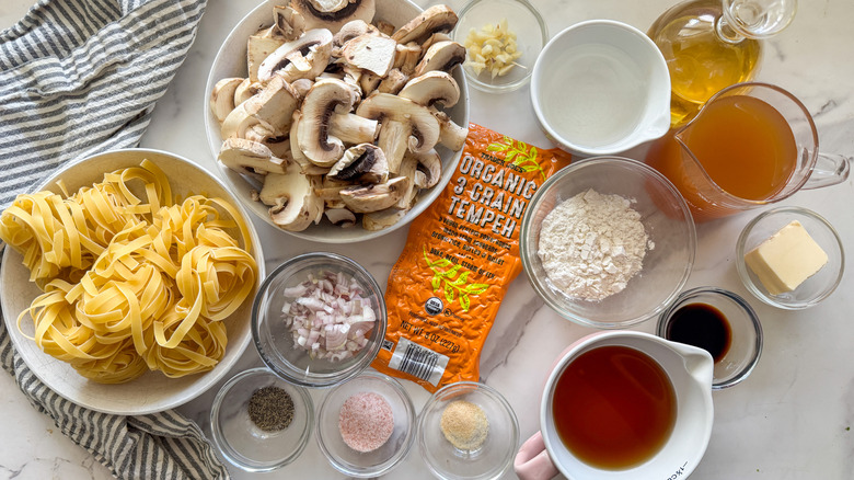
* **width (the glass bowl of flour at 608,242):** 120 millimeters
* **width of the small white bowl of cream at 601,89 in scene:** 100 millimeters
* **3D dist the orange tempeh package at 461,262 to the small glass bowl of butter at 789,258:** 229 millimeters
